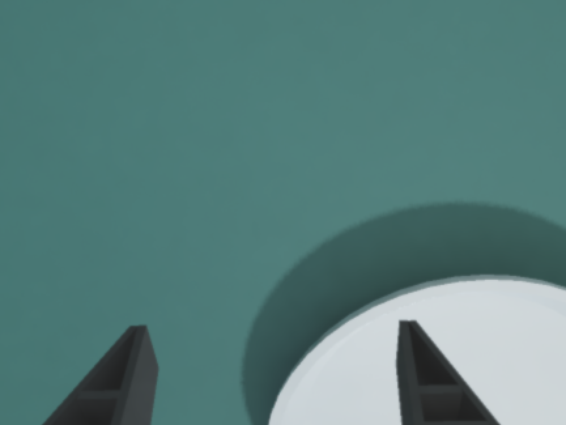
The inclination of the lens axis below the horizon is 64°.
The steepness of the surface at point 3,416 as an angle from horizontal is 0°.
